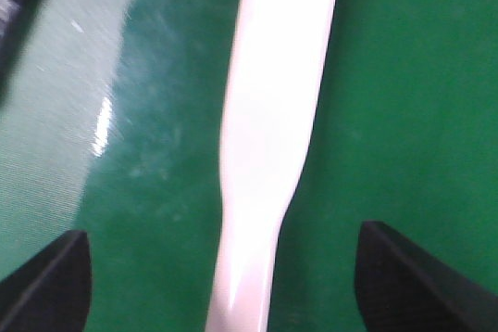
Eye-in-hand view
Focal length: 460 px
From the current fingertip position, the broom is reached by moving 2.7 cm right, 2.8 cm up and 9.1 cm forward.
